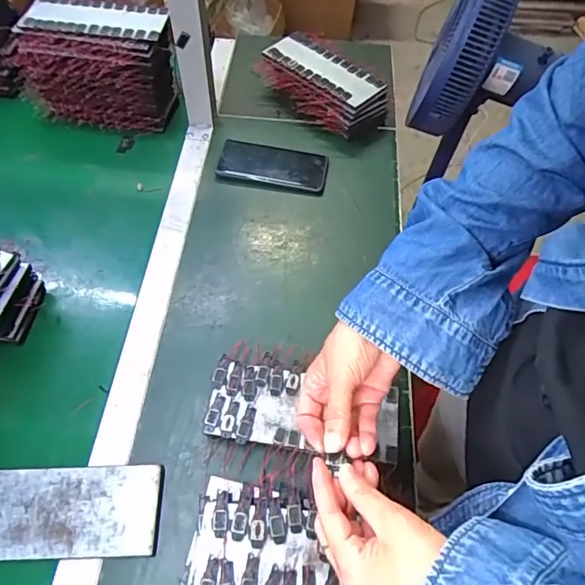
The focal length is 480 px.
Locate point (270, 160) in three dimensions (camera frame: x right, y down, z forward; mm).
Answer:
(-34, -201, 720)

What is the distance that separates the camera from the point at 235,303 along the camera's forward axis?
0.618 m

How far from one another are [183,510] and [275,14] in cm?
195.5

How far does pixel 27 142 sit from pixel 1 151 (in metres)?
0.041

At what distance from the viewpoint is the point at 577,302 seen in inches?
11.43

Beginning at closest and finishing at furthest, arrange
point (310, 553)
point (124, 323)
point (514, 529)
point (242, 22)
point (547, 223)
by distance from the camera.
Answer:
1. point (514, 529)
2. point (547, 223)
3. point (310, 553)
4. point (124, 323)
5. point (242, 22)

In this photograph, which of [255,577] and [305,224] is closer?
[255,577]

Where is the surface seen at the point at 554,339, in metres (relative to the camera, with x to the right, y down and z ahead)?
(0.161, 0.028, 0.303)

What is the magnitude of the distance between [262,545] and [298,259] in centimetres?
34.3

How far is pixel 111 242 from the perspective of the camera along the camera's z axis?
63.6cm

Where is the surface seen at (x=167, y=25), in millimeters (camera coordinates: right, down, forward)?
(-186, -396, 688)

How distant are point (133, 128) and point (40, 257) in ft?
0.886

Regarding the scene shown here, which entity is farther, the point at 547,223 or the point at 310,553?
the point at 310,553

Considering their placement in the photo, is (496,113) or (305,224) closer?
(305,224)

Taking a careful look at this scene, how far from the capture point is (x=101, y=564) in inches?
18.35

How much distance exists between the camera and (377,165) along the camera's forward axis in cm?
73.3

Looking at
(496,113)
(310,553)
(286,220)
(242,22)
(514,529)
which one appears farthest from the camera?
(242,22)

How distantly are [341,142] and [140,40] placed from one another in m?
0.327

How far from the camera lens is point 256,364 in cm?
55.0

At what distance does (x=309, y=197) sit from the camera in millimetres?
695

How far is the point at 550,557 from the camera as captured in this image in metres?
0.320

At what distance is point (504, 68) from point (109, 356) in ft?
2.503

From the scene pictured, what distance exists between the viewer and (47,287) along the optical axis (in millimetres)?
599
